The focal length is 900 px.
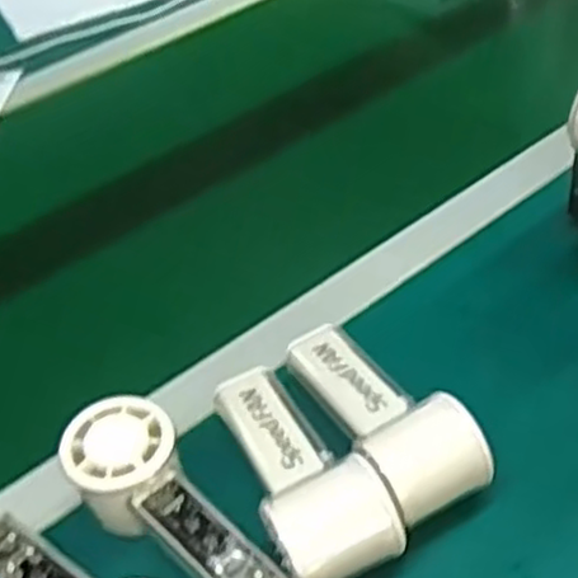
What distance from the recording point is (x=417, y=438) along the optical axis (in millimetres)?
461

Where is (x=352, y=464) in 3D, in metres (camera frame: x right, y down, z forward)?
(0.033, 0.091, 0.460)

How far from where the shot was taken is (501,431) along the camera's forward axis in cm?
51.0

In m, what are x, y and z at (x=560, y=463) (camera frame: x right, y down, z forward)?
(0.154, 0.099, 0.488)

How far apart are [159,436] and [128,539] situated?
70 mm

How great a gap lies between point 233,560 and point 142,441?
0.273 ft

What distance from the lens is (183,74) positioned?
99.1 cm

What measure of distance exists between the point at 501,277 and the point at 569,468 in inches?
6.95

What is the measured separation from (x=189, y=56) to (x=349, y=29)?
20.3 centimetres

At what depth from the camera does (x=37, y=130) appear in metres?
0.903

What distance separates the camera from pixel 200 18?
0.990m

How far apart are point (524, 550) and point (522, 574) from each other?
0.55 inches

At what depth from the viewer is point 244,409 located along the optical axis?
20.63 inches

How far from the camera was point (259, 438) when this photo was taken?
0.503 meters

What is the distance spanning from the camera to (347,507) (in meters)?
0.444

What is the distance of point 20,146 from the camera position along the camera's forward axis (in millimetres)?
896

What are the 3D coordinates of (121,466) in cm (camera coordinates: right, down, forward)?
(-8.5, 9.3, 47.7)
